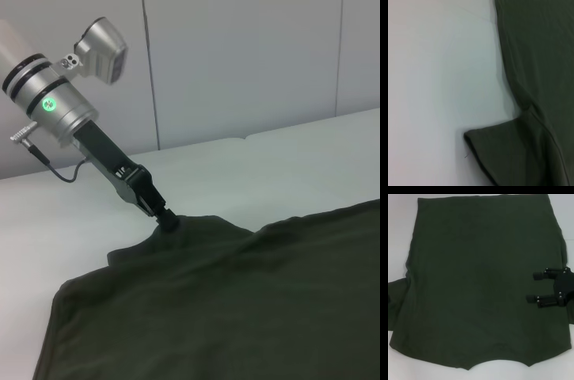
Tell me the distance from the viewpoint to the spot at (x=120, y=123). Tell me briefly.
I'd say 84.9 cm.
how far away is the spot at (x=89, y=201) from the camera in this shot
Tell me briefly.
It's roughly 69.2 cm from the lens.
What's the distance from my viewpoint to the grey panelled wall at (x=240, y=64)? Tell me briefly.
About 87.7 cm.
